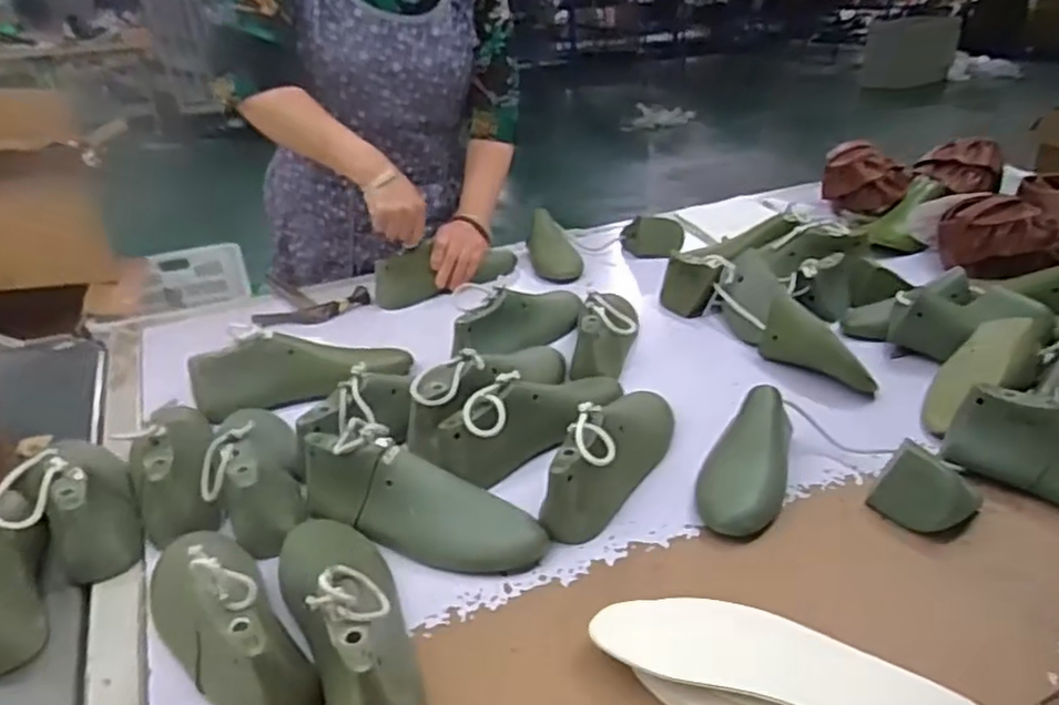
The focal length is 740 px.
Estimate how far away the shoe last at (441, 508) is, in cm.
68.0
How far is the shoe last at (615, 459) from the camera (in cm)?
73.1
